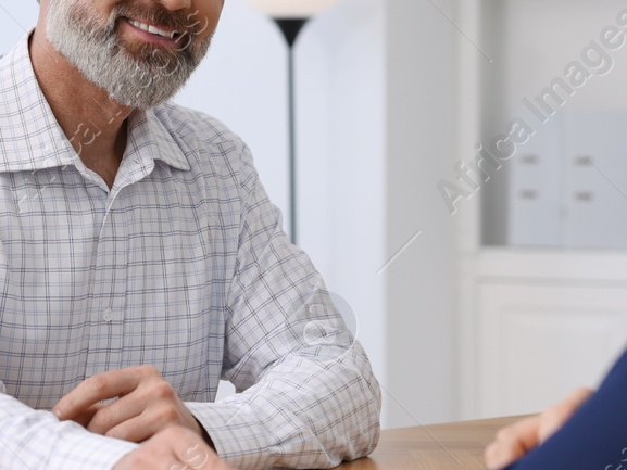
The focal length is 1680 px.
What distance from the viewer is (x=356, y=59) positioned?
3851 millimetres

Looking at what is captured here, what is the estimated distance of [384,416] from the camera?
13.2 feet

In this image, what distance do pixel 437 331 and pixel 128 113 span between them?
2036 millimetres

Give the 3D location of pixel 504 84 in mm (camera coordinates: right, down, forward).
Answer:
(479, -383, 4303)

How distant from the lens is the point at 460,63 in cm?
419

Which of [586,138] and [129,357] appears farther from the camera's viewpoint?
[586,138]

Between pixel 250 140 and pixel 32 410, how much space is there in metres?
2.38

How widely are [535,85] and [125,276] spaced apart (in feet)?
7.75

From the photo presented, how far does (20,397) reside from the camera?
2037mm

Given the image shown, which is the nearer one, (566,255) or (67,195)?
(67,195)

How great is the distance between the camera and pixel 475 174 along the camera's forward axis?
4.22 metres

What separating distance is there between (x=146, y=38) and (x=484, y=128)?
227cm

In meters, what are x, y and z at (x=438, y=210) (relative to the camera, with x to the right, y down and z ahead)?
(0.30, -0.06, 4.13)

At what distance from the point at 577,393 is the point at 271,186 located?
2.64 m

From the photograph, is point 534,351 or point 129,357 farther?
point 534,351

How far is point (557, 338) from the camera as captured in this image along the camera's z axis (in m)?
4.10

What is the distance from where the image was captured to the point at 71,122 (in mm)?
2126

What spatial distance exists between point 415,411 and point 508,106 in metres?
0.82

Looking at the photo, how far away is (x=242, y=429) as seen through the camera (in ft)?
5.82

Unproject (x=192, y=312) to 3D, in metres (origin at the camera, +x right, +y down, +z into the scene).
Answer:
(-0.15, 0.10, 2.15)

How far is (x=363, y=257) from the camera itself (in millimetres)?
3878
